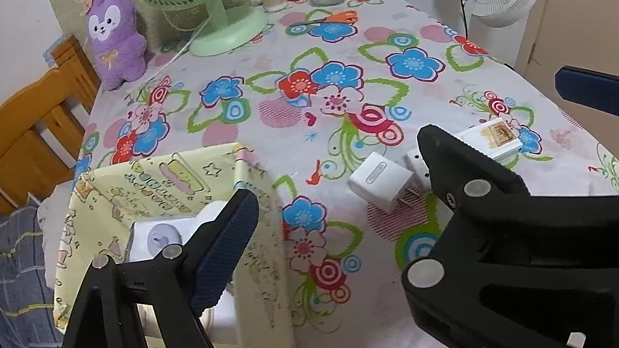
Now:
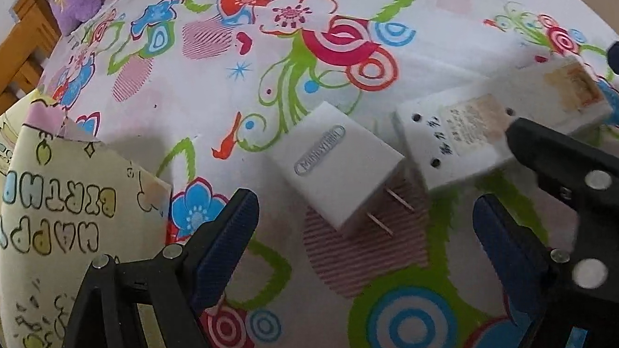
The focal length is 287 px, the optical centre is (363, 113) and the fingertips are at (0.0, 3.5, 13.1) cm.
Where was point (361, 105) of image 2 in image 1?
[387, 153]
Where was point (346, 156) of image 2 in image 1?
[387, 175]
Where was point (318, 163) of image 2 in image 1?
[376, 178]
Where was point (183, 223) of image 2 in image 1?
[293, 220]
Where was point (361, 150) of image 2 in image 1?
[394, 171]
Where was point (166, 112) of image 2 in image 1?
[264, 160]
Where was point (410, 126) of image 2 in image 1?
[414, 161]
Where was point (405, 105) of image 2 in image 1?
[410, 151]
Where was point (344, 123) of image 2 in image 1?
[384, 160]
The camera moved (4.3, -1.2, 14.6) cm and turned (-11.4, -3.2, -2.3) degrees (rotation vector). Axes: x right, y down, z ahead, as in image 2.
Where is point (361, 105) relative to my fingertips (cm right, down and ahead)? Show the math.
In image 1: (387, 153)
Lens distortion: small
With the camera's turn undone = (387, 153) rotated by (11.4, 3.2, 2.3) degrees = (403, 97)
Parallax in x = 403 − 361 = 42 px
Pixels from centre = 403 − 363 = 40 px
Depth = (focal length × move right − pixels from centre × move ahead) ÷ parallax = (287 × 4.3 − 40 × 14.6) ÷ 42 = (1234.1 − 584) ÷ 42 = 650.1 ÷ 42 = 15.5 cm
Right of the camera = (x − centre x) × depth ÷ focal length = (361 − 363) × 15.5 ÷ 287 = -0.1 cm
Down from the camera = (y − centre y) × depth ÷ focal length = (105 − 113) × 15.5 ÷ 287 = -0.4 cm
From the fingertips = (right, down, depth) − fingertips = (-0.1, -0.4, 15.5) − (0.0, 3.5, 13.1) = (-0.1, -3.9, 2.4) cm
Is that point where the fingertips would close? no
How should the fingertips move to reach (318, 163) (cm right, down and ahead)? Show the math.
In image 1: (376, 178)
Lens distortion: small
With the camera's turn undone = (376, 178) rotated by (11.4, 3.2, 2.3) degrees = (390, 121)
Parallax in x = 390 − 318 = 72 px
Pixels from centre = 390 − 363 = 27 px
Depth = (focal length × move right − pixels from centre × move ahead) ÷ parallax = (287 × 4.3 − 27 × 14.6) ÷ 72 = (1234.1 − 394.2) ÷ 72 = 839.9 ÷ 72 = 11.7 cm
Right of the camera = (x − centre x) × depth ÷ focal length = (318 − 363) × 11.7 ÷ 287 = -1.8 cm
Down from the camera = (y − centre y) × depth ÷ focal length = (163 − 113) × 11.7 ÷ 287 = 2.0 cm
From the fingertips = (right, down, depth) − fingertips = (-1.8, 2.0, 11.7) − (0.0, 3.5, 13.1) = (-1.8, -1.5, -1.4) cm
Is that point where the fingertips would close? maybe
